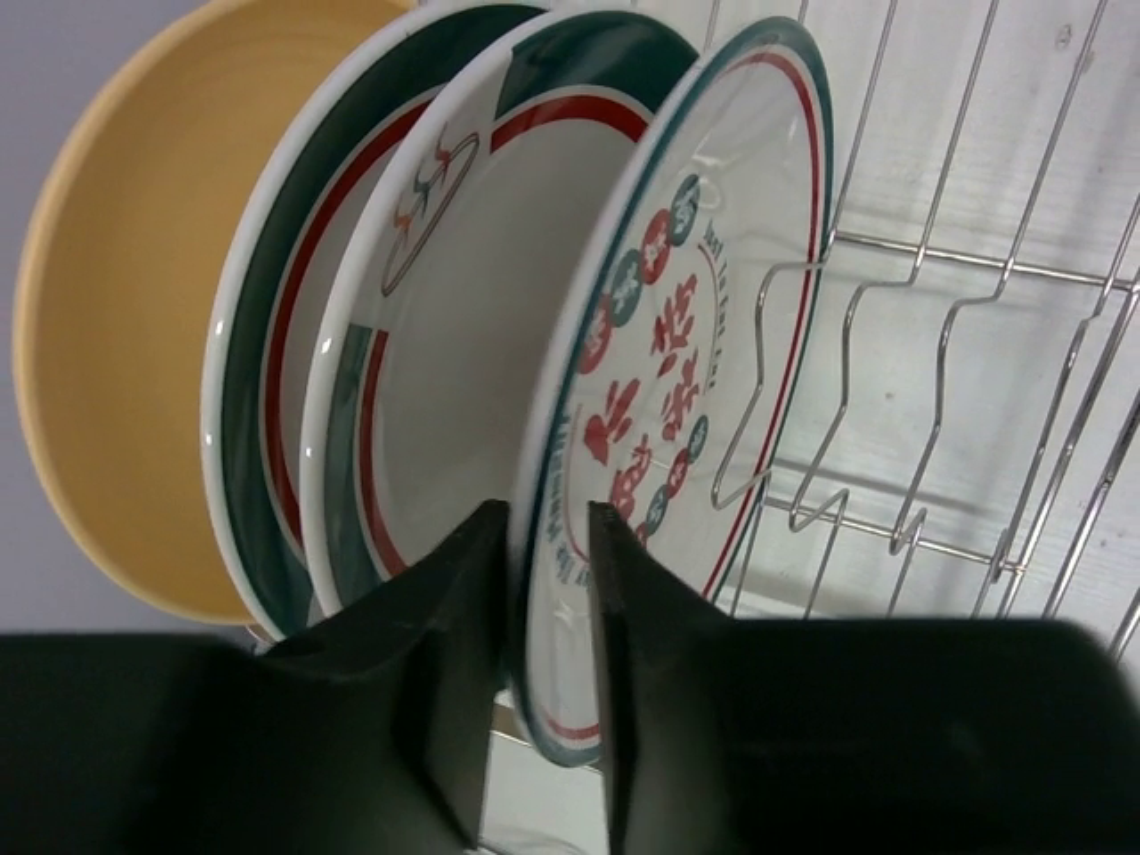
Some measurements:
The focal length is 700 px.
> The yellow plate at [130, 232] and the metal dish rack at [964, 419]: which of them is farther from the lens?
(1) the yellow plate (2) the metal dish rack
2
